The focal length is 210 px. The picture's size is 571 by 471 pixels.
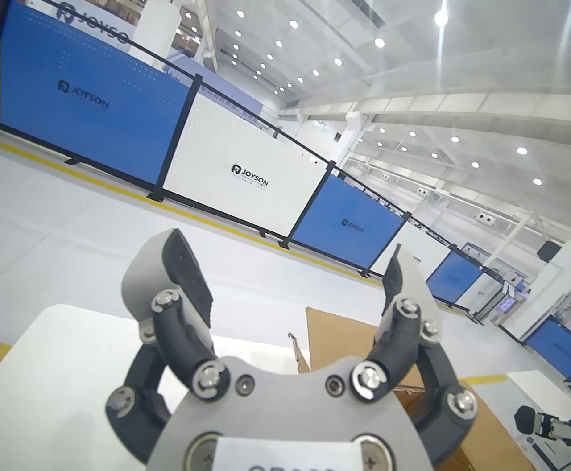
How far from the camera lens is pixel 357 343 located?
422mm

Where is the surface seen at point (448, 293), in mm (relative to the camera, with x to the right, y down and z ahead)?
(3153, 1159, 4146)

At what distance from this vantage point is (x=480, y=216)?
6984 millimetres

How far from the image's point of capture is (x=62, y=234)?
116.2 cm

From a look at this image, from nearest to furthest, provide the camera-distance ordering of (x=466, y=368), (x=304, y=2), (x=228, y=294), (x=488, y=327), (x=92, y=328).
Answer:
(x=92, y=328) < (x=228, y=294) < (x=466, y=368) < (x=488, y=327) < (x=304, y=2)

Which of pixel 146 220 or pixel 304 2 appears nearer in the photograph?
pixel 146 220

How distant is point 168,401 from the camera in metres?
0.33

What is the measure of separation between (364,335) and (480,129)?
9.09 meters

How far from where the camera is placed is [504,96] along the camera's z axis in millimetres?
5279

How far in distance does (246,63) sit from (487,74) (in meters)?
8.07

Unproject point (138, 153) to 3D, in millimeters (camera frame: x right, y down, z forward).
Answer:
(-1368, -734, 1846)

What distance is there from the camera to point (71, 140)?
1.67m

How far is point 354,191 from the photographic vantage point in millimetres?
2560

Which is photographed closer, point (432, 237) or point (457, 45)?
point (432, 237)

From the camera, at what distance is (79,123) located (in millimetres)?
1622

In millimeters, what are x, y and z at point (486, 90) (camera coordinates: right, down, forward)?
(5728, -4260, 5659)

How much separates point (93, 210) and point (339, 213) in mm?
2364

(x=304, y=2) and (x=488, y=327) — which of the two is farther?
(x=304, y=2)

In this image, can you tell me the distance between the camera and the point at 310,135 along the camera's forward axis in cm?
882.4

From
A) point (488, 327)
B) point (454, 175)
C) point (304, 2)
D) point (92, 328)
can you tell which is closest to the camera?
point (92, 328)

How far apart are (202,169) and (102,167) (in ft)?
2.85

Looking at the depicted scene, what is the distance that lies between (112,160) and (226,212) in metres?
1.11

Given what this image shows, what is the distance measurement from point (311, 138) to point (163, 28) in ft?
19.00
